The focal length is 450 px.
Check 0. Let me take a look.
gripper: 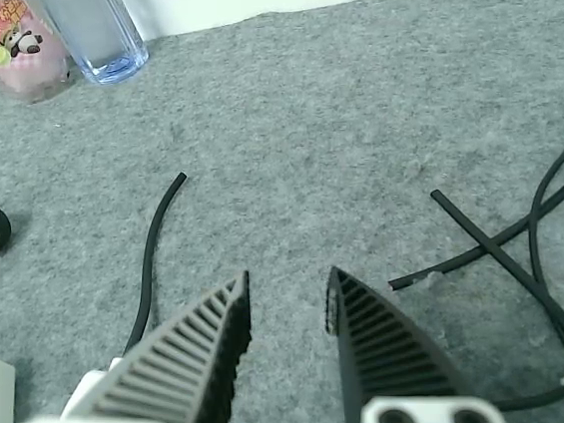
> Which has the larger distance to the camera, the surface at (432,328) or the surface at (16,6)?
surface at (16,6)
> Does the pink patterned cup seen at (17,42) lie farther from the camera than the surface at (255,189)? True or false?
True
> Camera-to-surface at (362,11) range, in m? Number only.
0.391
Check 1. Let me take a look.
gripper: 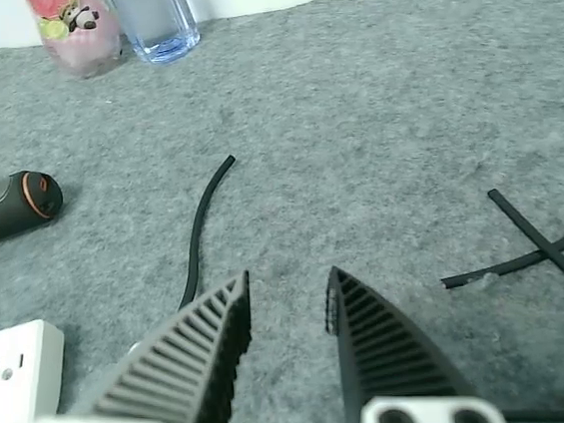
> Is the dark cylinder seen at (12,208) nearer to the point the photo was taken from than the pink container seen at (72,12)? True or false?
True
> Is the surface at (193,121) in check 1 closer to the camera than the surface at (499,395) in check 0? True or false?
False
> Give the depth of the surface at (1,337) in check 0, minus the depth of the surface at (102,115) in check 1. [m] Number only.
-0.127
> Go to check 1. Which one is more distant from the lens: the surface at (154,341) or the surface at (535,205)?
surface at (535,205)
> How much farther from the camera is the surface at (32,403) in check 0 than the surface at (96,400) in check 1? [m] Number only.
0.139
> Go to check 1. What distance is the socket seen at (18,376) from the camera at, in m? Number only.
0.209
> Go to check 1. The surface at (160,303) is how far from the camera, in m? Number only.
0.240
